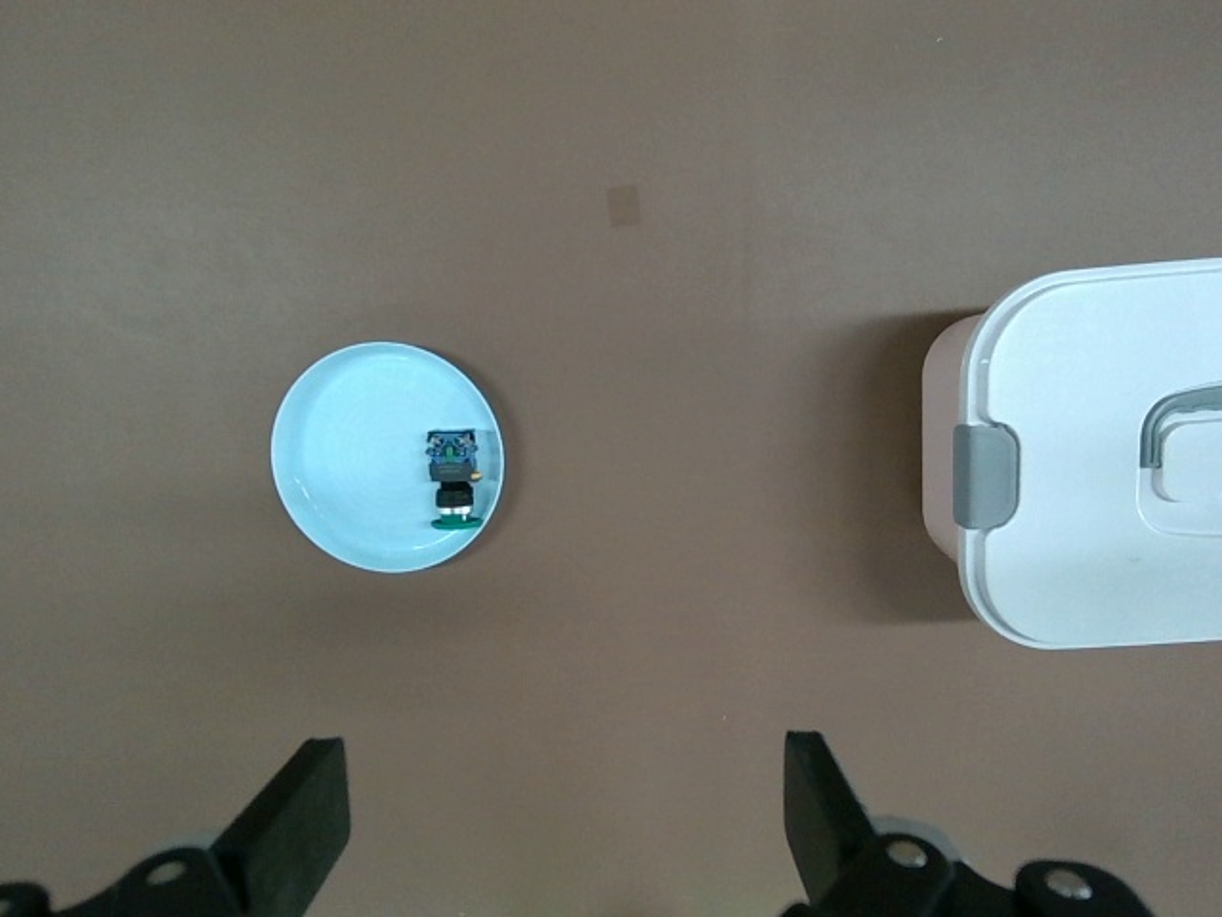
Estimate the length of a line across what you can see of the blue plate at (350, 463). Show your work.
Actual size ≈ 18.5 cm
Edges: (272, 457), (503, 457)
Size in the image = 503 - 272 = 231 px
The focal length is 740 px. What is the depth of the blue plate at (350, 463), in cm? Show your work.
Depth = focal length * actual size / size in the image = 740 * 18.5 / 231 = 59.3 cm
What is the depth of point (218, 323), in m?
0.58
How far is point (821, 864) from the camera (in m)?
0.12
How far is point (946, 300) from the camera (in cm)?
58.1
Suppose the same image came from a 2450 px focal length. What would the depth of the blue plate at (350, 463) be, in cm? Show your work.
Depth = focal length * actual size / size in the image = 2450 * 18.5 / 231 = 196.2 cm
